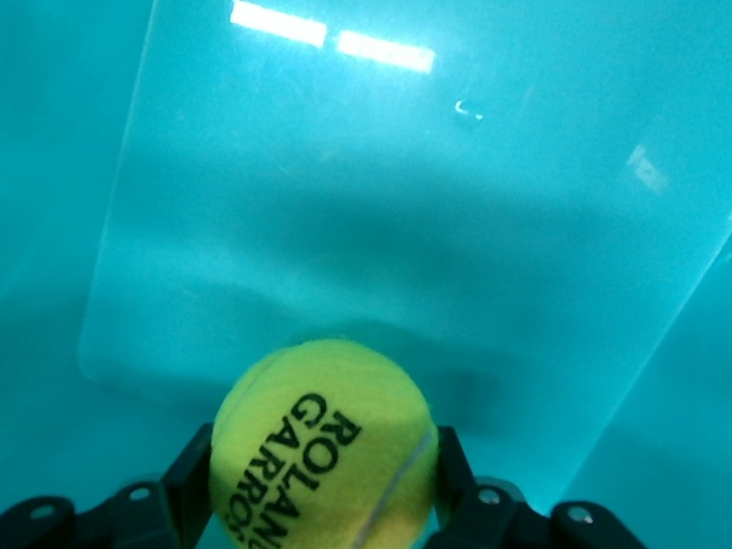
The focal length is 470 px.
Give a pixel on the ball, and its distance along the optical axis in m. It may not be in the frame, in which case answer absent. <323, 451>, 0.12 meters
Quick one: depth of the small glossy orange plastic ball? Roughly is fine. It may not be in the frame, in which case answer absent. absent
